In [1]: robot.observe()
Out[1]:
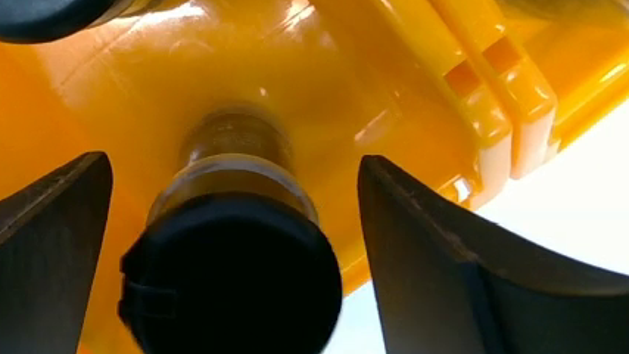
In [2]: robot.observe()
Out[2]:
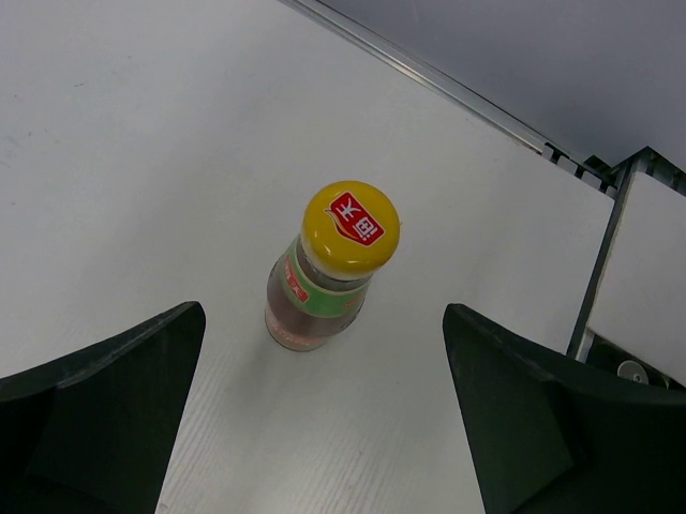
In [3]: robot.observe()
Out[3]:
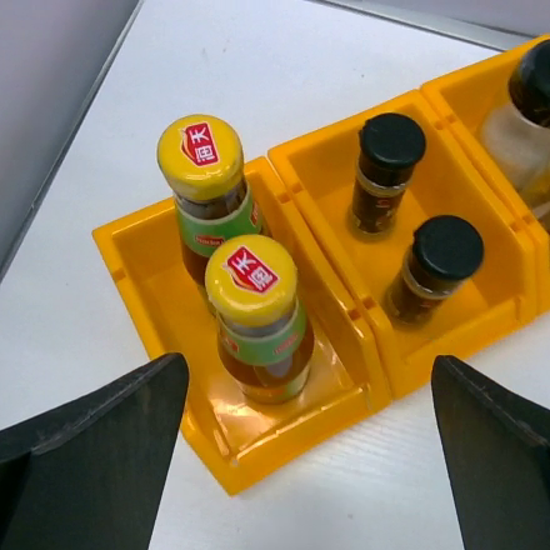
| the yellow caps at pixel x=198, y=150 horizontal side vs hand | left |
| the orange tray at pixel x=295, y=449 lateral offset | 1.5 cm to the left |
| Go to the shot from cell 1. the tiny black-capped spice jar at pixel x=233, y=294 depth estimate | 10.4 cm |
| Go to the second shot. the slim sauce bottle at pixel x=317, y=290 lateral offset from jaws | 0.3 cm to the left |
